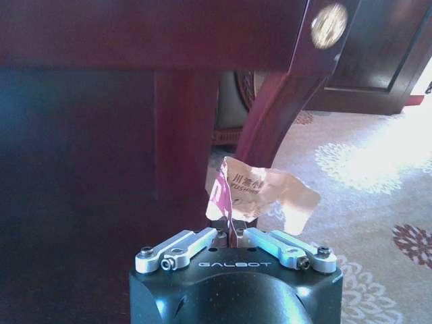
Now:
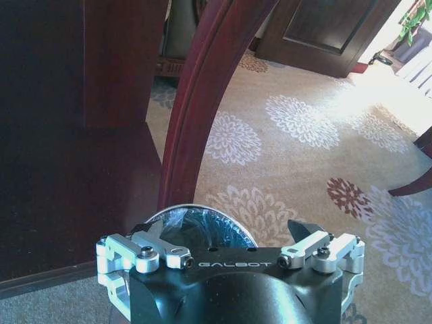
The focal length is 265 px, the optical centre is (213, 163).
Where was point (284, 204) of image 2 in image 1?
[346, 258]
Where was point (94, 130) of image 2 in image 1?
[164, 202]
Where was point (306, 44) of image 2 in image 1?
[349, 90]
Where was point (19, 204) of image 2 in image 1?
[113, 271]
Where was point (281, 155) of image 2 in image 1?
[337, 206]
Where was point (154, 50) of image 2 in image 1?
[209, 133]
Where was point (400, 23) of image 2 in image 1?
out of view
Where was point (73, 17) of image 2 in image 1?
[148, 122]
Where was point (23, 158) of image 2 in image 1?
[114, 231]
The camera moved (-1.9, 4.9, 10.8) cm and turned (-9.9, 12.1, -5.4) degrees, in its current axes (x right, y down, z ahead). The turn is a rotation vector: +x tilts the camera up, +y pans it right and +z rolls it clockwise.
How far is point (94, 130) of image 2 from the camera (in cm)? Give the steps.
Same point in image 1: (164, 202)
Lens distortion: small
Corrected for the turn = (164, 202) rotated by (9.9, -12.1, 5.4) degrees = (102, 149)
Shift in y = 149 - 130 = 19 px
Pixels from centre = 149 - 163 = -14 px
Depth = (focal length · move down - pixels from centre · move ahead) / shift = (265 · 4.9 - (-14) · 10.8) / 19 = (1298.5 - (-151.2)) / 19 = 1449.7 / 19 = 76.3 cm
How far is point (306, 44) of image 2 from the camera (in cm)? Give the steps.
Same point in image 1: (349, 90)
Lens distortion: small
Corrected for the turn = (349, 90) rotated by (9.9, -12.1, 5.4) degrees = (298, 57)
Shift in y = 57 - 44 = 13 px
Pixels from centre = 57 - 163 = -106 px
Depth = (focal length · move down - pixels from centre · move ahead) / shift = (265 · 4.9 - (-106) · 10.8) / 13 = (1298.5 - (-1144.8)) / 13 = 2443.3 / 13 = 187.9 cm
